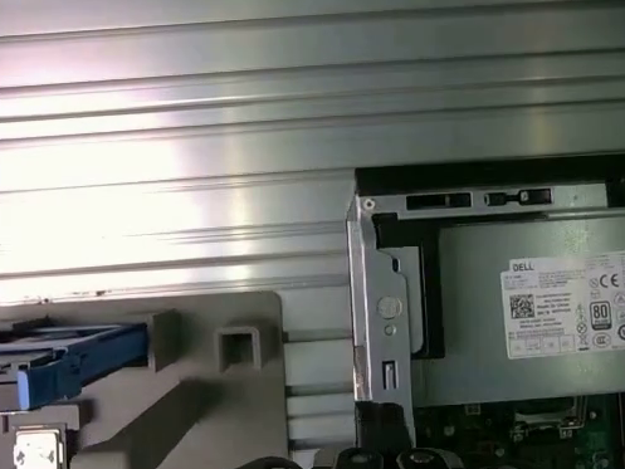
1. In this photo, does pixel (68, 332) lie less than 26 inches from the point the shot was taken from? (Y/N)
Y
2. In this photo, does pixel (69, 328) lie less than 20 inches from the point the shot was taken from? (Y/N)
Y
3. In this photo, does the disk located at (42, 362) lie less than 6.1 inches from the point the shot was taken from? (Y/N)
N
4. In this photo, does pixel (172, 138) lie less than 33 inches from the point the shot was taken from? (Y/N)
Y
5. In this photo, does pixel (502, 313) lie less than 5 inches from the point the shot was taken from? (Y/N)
N
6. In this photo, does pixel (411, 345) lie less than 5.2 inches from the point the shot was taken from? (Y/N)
N
